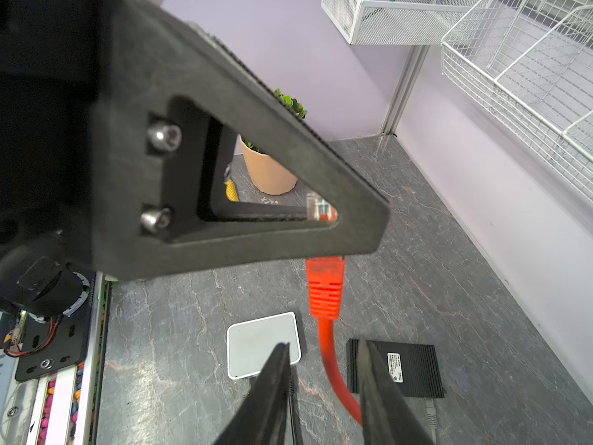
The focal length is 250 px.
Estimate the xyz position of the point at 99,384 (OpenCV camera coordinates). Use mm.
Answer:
(-264, 206, 380)

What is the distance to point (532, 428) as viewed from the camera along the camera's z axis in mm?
353

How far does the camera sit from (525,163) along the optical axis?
428 mm

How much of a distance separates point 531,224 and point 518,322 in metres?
0.178

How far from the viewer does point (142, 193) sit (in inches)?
2.63

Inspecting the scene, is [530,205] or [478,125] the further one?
[478,125]

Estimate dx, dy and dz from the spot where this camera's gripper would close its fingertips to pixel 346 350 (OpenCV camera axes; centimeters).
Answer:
(7.4, 14.7, 31.0)

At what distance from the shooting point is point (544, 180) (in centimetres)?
40.4

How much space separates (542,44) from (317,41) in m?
0.401

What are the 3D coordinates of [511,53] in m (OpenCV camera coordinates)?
(0.386, -0.284, 0.398)

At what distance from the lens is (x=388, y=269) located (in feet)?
1.597

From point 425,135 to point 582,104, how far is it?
32.9 centimetres

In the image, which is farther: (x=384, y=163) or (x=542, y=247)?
(x=384, y=163)

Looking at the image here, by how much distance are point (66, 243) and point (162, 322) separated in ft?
1.308

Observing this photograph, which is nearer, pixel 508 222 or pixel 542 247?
pixel 542 247

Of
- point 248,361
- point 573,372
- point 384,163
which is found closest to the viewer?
point 248,361

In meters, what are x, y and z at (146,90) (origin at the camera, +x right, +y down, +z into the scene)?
(-0.032, -0.027, 0.057)

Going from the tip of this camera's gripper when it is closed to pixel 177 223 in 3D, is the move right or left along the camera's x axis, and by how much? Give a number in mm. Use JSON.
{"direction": "left", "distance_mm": 44}

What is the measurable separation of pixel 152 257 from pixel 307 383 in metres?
0.378

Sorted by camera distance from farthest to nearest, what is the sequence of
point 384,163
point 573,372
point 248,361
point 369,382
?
point 384,163 → point 573,372 → point 248,361 → point 369,382

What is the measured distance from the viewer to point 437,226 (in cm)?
55.0

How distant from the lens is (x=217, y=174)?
93 mm

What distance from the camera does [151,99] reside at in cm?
5.8

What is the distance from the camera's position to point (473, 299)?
1.510 ft

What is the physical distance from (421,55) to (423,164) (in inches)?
10.15

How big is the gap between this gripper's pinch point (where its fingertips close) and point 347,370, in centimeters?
34.6

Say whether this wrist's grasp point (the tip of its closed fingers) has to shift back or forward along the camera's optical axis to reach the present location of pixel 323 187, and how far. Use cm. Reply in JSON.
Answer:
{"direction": "back", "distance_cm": 2.6}
